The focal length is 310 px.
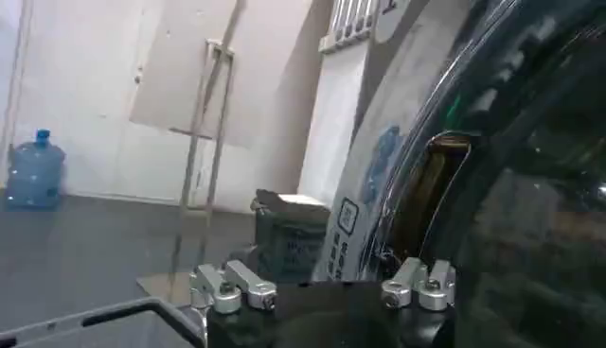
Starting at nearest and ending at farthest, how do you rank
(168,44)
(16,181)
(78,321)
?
(78,321) < (168,44) < (16,181)

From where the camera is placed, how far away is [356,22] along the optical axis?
167.5cm

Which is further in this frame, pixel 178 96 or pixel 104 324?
pixel 178 96

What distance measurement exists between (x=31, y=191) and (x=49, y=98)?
0.59 metres

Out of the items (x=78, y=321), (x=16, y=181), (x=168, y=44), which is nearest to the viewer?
(x=78, y=321)

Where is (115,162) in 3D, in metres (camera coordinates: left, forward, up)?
(1.369, 2.222, 0.129)

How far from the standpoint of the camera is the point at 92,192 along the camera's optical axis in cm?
221.7

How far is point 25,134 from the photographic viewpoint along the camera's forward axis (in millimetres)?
1912

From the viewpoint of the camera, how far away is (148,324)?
26.83 inches

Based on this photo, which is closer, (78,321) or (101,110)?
(78,321)

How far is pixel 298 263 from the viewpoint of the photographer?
1.43 m

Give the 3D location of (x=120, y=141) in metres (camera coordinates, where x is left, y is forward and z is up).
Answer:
(1.318, 2.205, 0.275)

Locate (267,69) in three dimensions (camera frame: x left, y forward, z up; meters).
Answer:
(0.167, 1.331, 0.471)

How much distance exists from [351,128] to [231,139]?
0.66 metres

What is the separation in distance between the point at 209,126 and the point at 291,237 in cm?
59.3

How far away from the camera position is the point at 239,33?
3.990 feet

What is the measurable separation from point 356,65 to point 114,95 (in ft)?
5.36

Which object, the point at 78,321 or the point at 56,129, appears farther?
the point at 56,129

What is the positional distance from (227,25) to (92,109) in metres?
1.44

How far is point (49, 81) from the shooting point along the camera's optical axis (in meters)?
1.92

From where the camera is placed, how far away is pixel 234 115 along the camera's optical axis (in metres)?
1.31

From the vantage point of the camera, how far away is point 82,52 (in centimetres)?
197.4

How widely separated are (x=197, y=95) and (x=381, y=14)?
104.1 cm
